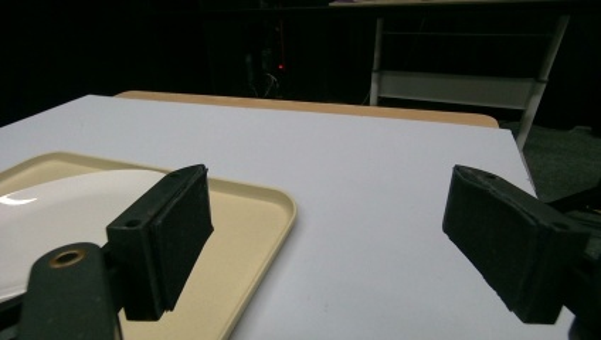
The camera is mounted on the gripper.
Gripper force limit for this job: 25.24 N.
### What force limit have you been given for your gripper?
My gripper force limit is 25.24 N.

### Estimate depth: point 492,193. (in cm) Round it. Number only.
8

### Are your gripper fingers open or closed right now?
Open

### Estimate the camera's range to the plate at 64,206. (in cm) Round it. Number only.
32

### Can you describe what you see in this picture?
A white plate sits on a cream tray at the left of a white tabletop, with my two dark gripper fingers in front and a dim room behind.

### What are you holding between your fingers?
Nothing

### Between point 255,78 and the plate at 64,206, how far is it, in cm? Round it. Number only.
160

